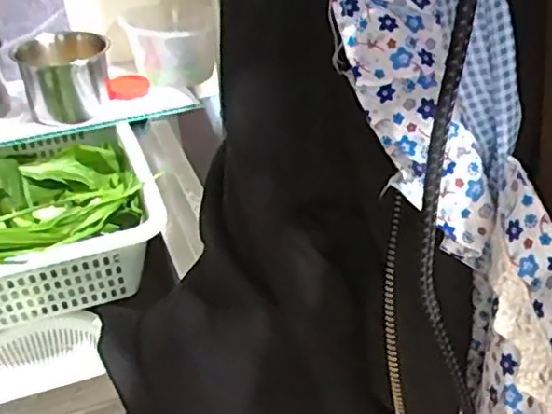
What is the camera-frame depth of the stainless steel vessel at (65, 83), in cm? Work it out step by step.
Edges: (9, 56), (106, 56)
Real size across the line of sight: about 14.7 cm
Size in pixels = 106 - 9 = 97 px
Focal length: about 620 px
Distance = focal length * real size / size in pixels = 620 * 14.7 / 97 = 94.0 cm
